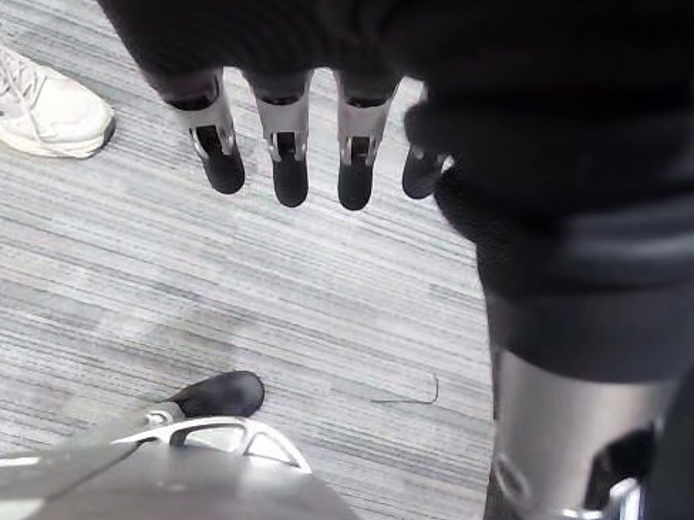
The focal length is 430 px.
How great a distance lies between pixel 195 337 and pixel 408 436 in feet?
1.092

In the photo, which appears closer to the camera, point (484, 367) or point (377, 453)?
point (377, 453)

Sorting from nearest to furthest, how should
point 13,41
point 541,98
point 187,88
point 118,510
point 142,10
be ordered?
point 541,98, point 142,10, point 187,88, point 118,510, point 13,41

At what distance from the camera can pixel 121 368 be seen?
1.794 feet

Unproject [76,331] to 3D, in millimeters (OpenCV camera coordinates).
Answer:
(-354, 94, 550)

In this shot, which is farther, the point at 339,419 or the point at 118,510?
the point at 339,419

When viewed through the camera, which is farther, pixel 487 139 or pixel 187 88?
pixel 187 88

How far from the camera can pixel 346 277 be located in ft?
2.176

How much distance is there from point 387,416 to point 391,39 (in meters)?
0.599

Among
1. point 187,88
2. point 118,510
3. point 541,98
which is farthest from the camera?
point 118,510

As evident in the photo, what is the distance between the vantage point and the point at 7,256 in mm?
562

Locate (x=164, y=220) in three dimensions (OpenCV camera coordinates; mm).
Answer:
(-265, -55, 627)

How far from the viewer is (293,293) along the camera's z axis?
0.636 meters

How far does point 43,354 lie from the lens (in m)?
0.532

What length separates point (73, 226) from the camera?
595 millimetres

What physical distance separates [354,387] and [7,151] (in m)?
0.588

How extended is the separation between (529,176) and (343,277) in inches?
23.85

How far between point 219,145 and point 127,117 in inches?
24.33

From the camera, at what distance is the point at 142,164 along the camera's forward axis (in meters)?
0.648

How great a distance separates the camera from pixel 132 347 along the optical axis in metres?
0.559

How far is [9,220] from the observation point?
0.577 metres

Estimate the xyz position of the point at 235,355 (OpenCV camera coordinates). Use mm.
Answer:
(-155, 134, 585)

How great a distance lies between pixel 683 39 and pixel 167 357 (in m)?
0.607
